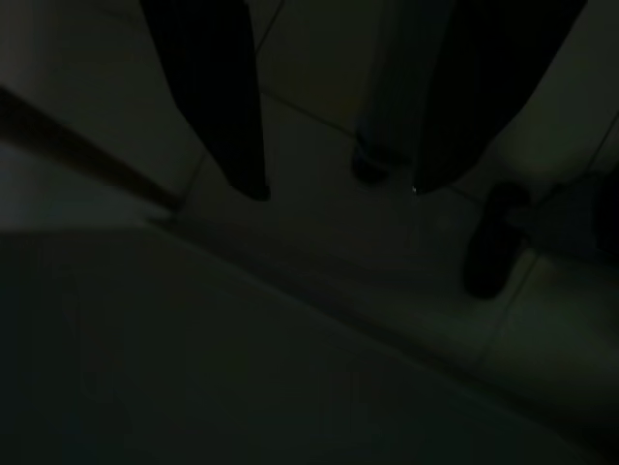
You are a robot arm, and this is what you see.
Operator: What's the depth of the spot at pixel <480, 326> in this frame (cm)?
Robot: It's 59.4 centimeters away.
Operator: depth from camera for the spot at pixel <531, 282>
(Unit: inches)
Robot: 23.3 inches or so.
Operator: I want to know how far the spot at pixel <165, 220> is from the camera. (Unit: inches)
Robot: I'd say 24.4 inches.
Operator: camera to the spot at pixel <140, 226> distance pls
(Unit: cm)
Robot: Its depth is about 60.8 centimeters.
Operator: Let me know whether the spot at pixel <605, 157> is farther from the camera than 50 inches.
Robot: nope
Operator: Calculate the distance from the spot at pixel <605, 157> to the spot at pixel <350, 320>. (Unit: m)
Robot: Around 0.457 meters, point to point.
